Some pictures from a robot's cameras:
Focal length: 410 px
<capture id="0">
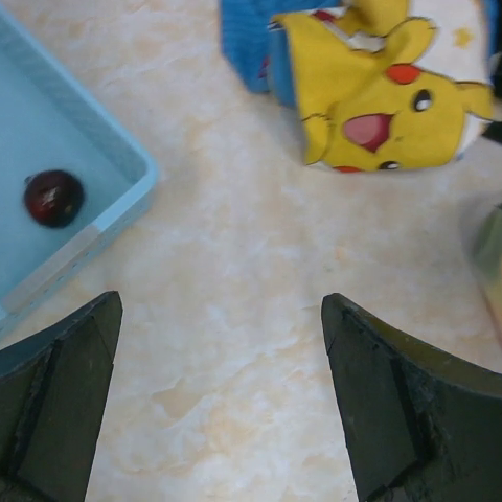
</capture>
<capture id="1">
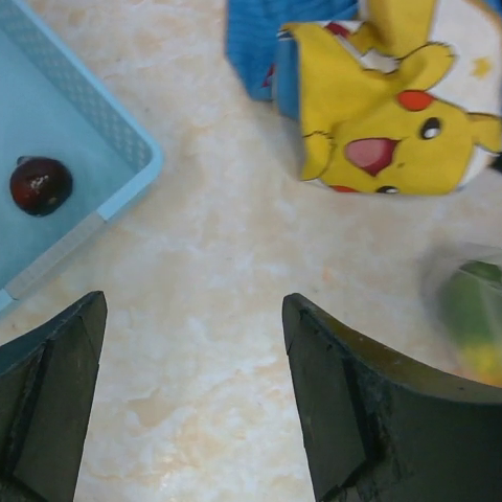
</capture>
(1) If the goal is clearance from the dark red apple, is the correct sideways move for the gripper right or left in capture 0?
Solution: right
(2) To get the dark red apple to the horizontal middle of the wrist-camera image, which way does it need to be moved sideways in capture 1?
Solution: right
